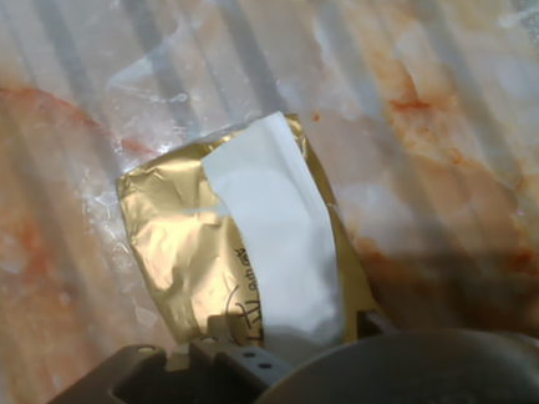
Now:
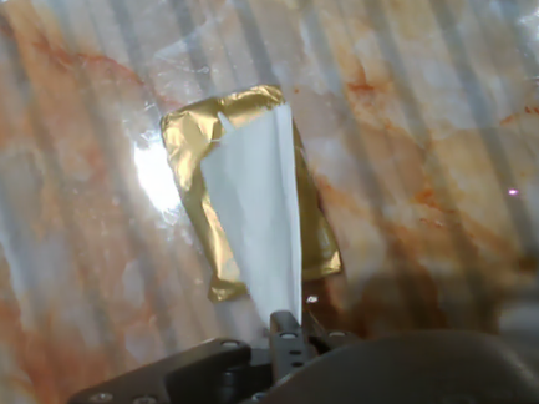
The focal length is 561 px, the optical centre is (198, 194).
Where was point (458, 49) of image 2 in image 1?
out of view
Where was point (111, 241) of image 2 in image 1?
[63, 358]
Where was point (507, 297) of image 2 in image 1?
out of view
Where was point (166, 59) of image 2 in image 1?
[124, 86]
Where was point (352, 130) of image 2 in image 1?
[404, 169]
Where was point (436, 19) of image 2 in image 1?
out of view
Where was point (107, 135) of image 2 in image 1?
[47, 202]
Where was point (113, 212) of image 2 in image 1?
[63, 315]
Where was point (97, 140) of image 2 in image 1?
[33, 211]
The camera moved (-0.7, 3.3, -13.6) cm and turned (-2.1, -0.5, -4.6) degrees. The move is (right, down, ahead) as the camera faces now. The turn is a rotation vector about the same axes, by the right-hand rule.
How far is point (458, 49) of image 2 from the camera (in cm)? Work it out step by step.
Same point in image 1: out of view, so can't triangulate
Estimated depth ~ 41.3 cm
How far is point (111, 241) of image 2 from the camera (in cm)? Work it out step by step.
Same point in image 1: (63, 358)
Lens distortion: small
Without the rotation = (63, 358) rotated by (2.1, 0.5, 4.6) degrees = (58, 325)
Parallax in y = 325 - 241 = 84 px
Pixels from centre = 325 - 194 = 131 px
Depth = (focal length * move down - pixels from centre * move ahead) / parallax = (561 * 3.3 - 131 * (-13.6)) / 84 = (1851.3 - (-1781.6)) / 84 = 3632.9 / 84 = 43.2 cm
